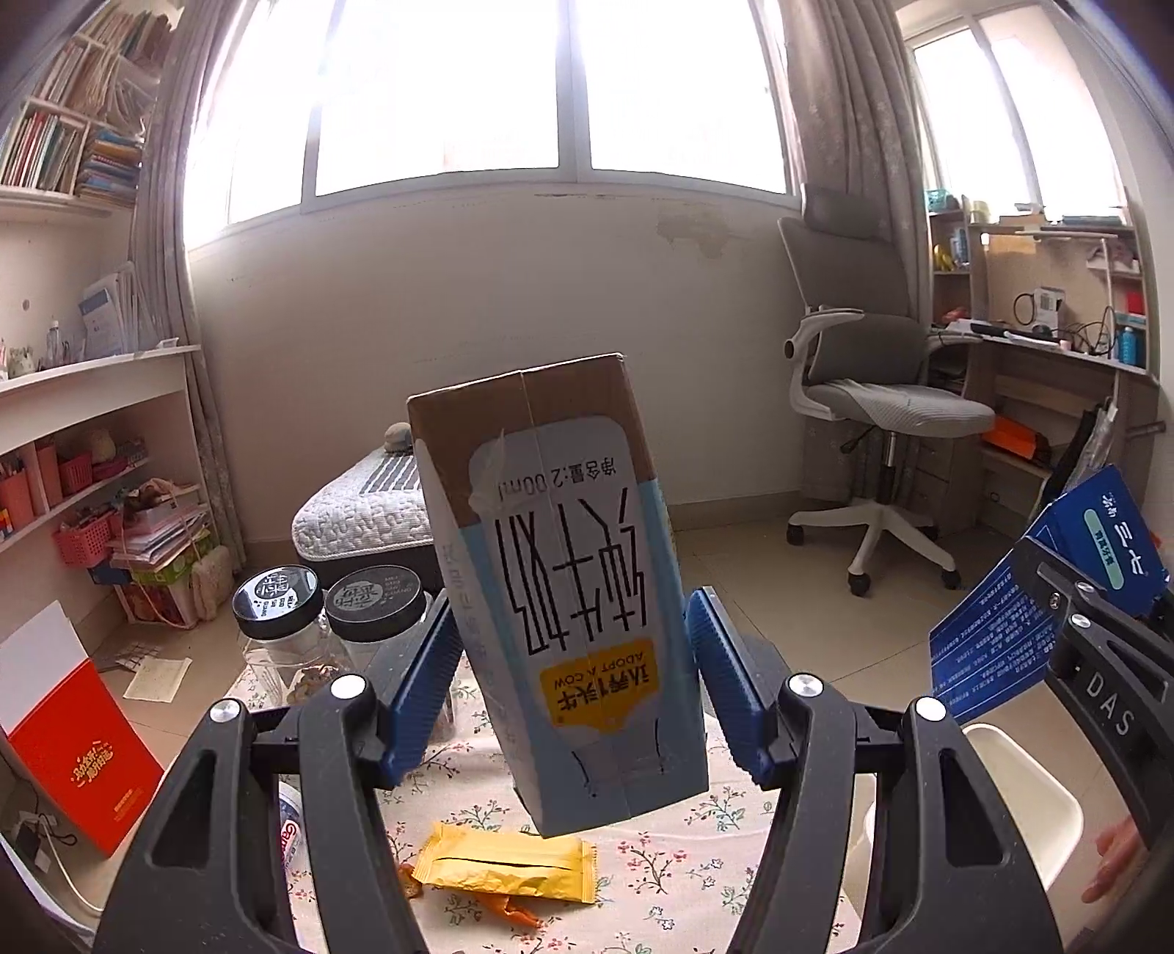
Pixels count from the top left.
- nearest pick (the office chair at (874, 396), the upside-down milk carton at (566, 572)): The upside-down milk carton.
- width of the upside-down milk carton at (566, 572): 50 mm.
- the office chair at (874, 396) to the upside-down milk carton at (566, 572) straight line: 1068 mm.
